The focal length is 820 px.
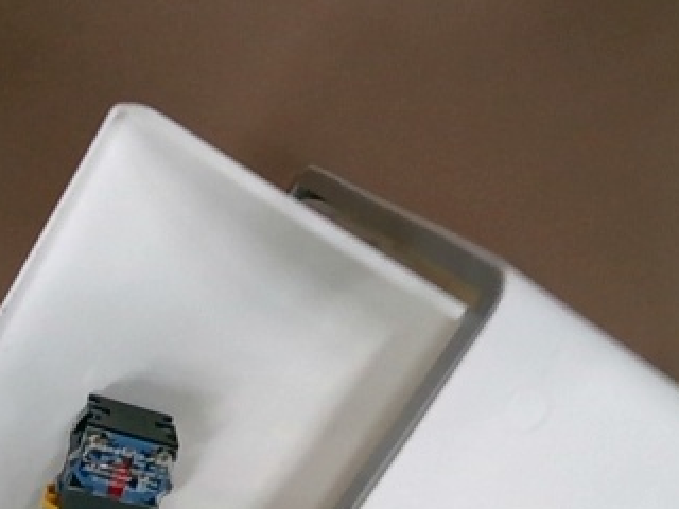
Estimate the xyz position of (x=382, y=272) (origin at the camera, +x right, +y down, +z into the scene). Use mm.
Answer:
(13, 6, 250)

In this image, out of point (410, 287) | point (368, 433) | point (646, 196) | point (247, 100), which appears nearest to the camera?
point (410, 287)

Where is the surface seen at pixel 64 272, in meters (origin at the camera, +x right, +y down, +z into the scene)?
(-0.094, 0.006, 0.276)

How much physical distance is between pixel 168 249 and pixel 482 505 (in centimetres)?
13.7

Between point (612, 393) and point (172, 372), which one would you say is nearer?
point (612, 393)

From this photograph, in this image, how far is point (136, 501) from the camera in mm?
280

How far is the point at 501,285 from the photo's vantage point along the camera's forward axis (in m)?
0.250

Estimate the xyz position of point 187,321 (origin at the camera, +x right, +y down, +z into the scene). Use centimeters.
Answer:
(-5.5, 2.4, 29.3)

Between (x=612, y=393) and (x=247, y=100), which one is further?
(x=247, y=100)

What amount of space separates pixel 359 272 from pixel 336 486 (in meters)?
0.091

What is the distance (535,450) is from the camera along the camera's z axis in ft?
0.871

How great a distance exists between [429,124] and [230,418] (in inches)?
11.23

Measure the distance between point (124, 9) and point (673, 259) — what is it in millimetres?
413

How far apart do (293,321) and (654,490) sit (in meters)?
0.139

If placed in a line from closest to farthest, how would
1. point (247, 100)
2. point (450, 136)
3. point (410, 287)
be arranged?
point (410, 287)
point (247, 100)
point (450, 136)

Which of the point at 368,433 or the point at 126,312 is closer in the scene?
the point at 126,312

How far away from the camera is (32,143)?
0.478 metres

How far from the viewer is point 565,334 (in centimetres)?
25.7

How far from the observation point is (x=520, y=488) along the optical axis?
26.8 centimetres

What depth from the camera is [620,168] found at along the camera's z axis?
1.886 ft

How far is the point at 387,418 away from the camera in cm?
28.9

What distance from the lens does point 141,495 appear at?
280 millimetres

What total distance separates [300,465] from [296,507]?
0.019 meters
